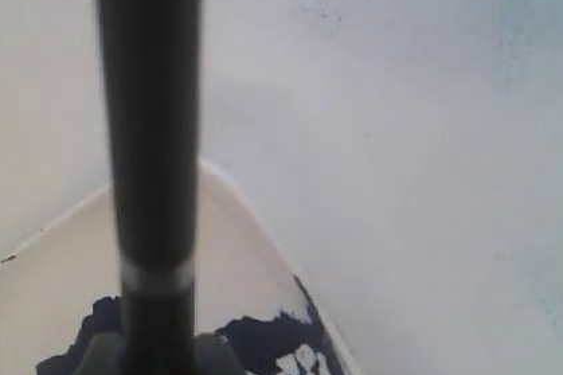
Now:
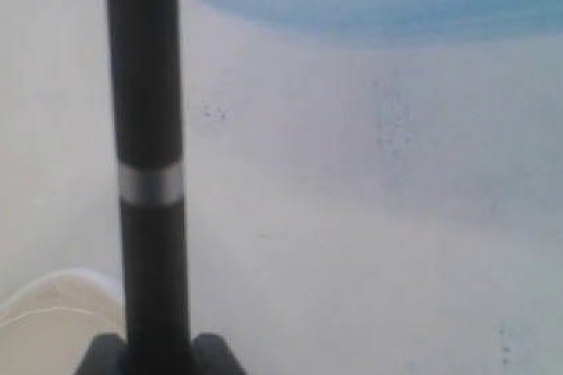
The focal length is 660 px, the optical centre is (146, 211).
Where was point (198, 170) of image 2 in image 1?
[306, 69]
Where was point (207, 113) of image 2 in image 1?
[323, 13]
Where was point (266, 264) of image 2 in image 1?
[367, 160]
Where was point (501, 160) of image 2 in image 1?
out of view
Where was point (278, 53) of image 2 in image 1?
out of view
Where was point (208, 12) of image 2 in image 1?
out of view
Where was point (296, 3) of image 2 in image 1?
out of view
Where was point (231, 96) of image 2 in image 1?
out of view
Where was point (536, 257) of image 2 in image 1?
out of view
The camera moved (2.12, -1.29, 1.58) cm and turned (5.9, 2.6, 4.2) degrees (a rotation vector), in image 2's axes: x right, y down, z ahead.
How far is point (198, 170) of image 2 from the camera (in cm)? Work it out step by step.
In image 1: (306, 69)
Lens distortion: small
With the camera's turn undone = (306, 69) rotated by (-5.9, -2.6, -4.2) degrees = (264, 130)
Disparity in x = 264 - 198 = 66 px
Pixels from centre = 264 - 146 = 118 px
Depth = (focal length * move right - pixels from centre * move ahead) / disparity = (660 * 2.12 - 118 * 1.58) / 66 = (1399.2 - 186.44) / 66 = 1212.76 / 66 = 18.4 cm
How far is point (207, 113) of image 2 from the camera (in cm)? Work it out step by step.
In image 1: (323, 13)
Lens distortion: small
With the camera's turn undone = (323, 13) rotated by (-5.9, -2.6, -4.2) degrees = (275, 76)
Disparity in x = 275 - 207 = 68 px
Pixels from centre = 275 - 146 = 129 px
Depth = (focal length * move right - pixels from centre * move ahead) / disparity = (660 * 2.12 - 129 * 1.58) / 68 = (1399.2 - 203.82) / 68 = 1195.38 / 68 = 17.6 cm
